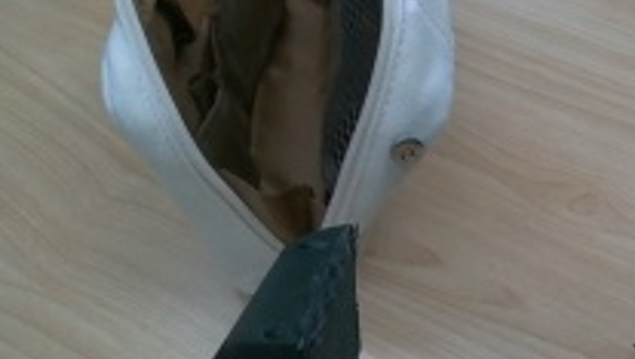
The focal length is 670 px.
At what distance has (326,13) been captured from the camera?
1.234 ft

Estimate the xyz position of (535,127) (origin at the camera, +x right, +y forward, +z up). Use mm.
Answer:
(102, 304, 25)

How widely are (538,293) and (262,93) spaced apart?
6.59 inches

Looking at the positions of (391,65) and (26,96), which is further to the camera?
(26,96)

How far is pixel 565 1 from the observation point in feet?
1.198

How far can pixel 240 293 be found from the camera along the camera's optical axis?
0.877ft

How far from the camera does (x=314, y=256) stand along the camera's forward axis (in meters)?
0.092

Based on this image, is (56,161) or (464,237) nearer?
(464,237)

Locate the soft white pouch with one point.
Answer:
(259, 38)

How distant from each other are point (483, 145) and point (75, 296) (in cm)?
18.1

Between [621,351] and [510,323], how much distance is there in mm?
41

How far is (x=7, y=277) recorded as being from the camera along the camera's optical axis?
29.0 cm

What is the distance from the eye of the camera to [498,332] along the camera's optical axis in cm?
23.6

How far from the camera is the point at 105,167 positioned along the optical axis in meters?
0.325

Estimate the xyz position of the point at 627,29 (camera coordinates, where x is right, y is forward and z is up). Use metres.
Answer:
(0.166, 0.342, 0.082)

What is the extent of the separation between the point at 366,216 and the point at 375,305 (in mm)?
55

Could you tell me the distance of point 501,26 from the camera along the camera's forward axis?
0.357m

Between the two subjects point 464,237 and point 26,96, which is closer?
point 464,237
